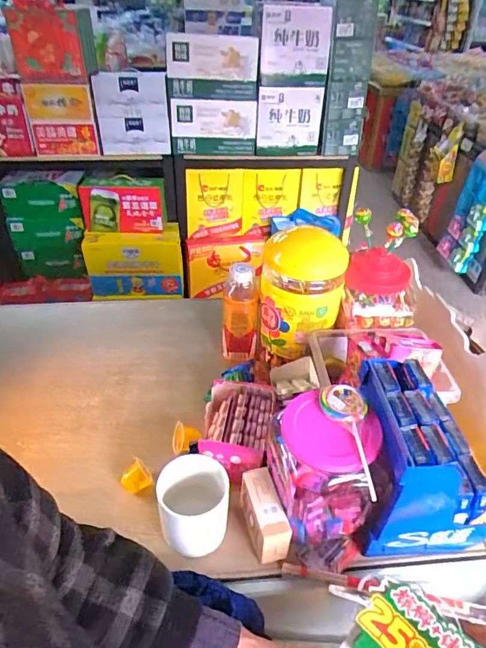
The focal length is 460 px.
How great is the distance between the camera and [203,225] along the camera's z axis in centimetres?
216.3

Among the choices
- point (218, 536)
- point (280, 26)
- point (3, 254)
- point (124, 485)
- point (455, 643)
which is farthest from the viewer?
point (3, 254)

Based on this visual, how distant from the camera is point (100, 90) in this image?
1.749 metres

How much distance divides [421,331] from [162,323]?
0.512 m

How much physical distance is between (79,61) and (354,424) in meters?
1.741

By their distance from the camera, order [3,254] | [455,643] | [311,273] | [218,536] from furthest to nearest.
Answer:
[3,254], [311,273], [218,536], [455,643]

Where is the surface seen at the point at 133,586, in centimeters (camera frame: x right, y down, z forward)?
(-10.0, 24.1, 42.0)

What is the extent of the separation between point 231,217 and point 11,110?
38.55 inches

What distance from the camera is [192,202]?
82.31 inches

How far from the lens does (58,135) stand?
1.823 meters

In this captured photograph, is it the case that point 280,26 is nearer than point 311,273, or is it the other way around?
point 311,273

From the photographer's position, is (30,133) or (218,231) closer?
(30,133)

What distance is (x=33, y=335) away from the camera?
91.5cm

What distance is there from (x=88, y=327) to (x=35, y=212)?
1.258m

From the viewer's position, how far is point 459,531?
565 mm

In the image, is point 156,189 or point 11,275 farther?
point 11,275

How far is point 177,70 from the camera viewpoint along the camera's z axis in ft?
5.766

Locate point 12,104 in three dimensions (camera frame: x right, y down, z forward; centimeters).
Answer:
(-87.9, -83.5, 174.6)

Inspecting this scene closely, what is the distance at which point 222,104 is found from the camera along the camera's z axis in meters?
1.830

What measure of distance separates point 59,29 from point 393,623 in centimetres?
184.7

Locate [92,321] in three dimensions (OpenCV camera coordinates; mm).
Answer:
(-322, -6, 978)

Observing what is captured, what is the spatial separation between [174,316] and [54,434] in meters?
0.361

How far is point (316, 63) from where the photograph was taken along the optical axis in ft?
5.672
